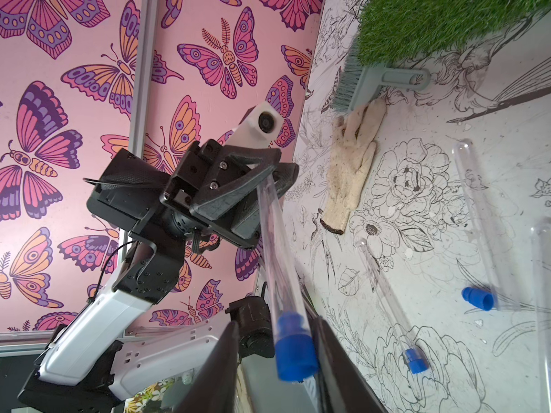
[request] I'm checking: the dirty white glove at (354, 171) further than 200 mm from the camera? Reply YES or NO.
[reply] YES.
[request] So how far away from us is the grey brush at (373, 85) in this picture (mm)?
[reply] I'd estimate 364 mm.
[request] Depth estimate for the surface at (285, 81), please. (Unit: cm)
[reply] Depth: 66.6 cm.
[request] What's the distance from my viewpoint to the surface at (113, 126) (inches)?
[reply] About 22.1 in from the camera.
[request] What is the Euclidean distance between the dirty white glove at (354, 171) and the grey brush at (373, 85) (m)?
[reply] approx 0.130 m
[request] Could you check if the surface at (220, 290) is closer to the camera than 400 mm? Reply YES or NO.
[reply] NO.
